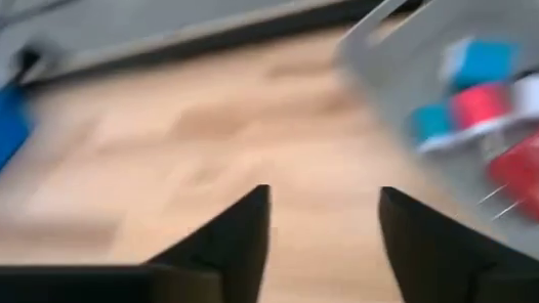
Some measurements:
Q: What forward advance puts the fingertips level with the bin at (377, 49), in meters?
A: 0.181 meters
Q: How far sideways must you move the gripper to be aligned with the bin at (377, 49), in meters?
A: right: 0.056 meters
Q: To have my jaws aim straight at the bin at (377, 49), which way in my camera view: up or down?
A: up
